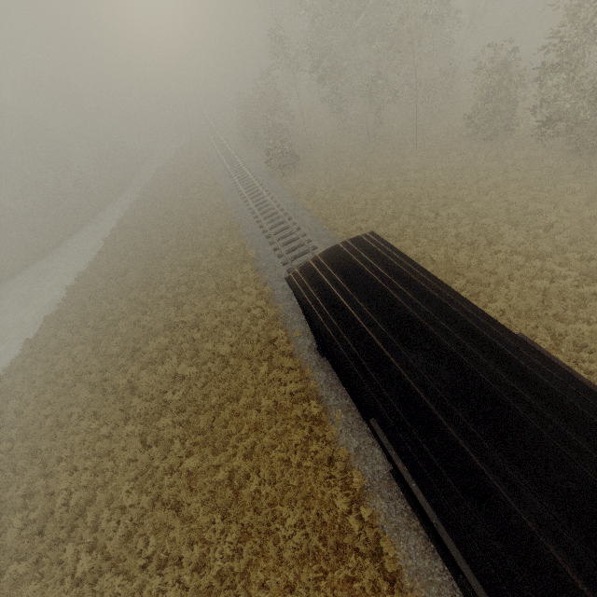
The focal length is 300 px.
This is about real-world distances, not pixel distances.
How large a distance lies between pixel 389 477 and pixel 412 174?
66.0ft

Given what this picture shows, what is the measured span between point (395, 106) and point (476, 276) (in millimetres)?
28464

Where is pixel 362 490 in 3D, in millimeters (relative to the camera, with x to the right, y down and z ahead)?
(2062, 6186, 9633)

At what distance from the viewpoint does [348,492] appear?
9945mm

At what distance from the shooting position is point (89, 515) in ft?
38.8

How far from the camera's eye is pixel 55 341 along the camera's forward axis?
21656mm

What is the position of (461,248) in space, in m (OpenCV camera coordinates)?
(8.54, -2.62, 15.66)

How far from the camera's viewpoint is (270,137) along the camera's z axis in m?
32.0

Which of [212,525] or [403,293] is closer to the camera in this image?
[403,293]

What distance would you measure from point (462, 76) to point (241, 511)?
34710 mm

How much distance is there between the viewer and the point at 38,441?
15.5 metres

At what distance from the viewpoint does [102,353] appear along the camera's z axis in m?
19.5

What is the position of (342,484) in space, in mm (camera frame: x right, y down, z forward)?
(1513, 6356, 10195)

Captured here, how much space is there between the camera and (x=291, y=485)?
10.7m

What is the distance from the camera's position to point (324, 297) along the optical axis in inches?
341

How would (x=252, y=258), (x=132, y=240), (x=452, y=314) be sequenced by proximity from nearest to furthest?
(x=452, y=314) < (x=252, y=258) < (x=132, y=240)

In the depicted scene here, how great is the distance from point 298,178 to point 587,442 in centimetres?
2789

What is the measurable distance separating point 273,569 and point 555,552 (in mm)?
8456

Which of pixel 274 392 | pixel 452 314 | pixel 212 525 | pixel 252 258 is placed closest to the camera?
pixel 452 314

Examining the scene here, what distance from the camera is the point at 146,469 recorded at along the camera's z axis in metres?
12.8

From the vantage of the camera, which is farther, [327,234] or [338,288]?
[327,234]

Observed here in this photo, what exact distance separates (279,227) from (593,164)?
1903cm

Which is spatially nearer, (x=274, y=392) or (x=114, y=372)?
(x=274, y=392)
